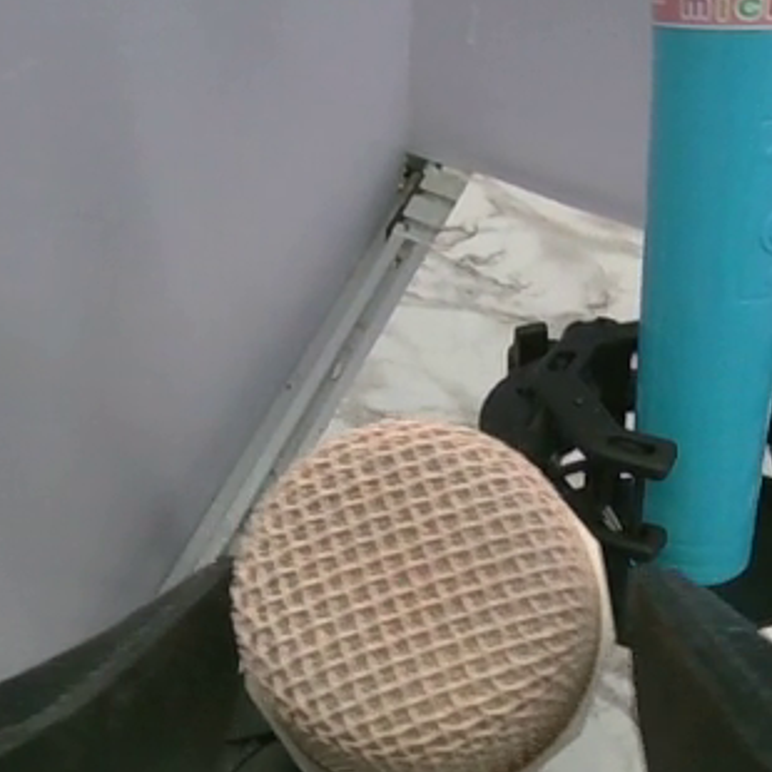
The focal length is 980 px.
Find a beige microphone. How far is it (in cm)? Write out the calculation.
Location: (407, 603)
Endpoints: (296, 462), (539, 766)
Size in the image = √((539 − 296)² + (766 − 462)²) = 389 px
Actual size ≈ 5.4 cm
Depth = focal length × actual size ÷ size in the image = 980 × 5.4 ÷ 389 = 13.6 cm
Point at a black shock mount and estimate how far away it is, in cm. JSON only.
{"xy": [618, 444], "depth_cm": 21.0}
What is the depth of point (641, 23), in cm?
57.2
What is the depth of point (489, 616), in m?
0.130
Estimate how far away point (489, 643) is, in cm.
12.9
